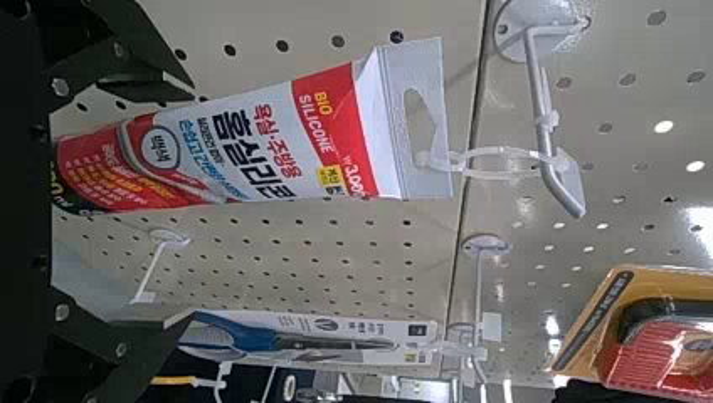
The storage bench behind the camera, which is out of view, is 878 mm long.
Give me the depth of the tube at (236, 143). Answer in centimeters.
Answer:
11.6cm
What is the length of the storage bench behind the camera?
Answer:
878 mm
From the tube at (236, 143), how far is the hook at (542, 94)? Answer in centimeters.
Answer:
11.0cm
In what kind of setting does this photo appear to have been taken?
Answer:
It appears to have been taken at a store-style display with goods hung on a perforated panel.
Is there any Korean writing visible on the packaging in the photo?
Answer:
Yes, Korean writing is visible on the packaging.
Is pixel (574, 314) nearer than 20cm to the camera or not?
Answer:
no
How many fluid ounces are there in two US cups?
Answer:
16 US fluid ounces
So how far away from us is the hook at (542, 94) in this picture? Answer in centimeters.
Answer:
13.3cm
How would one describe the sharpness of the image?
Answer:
The image is somewhat soft and grainy, with limited fine detail.
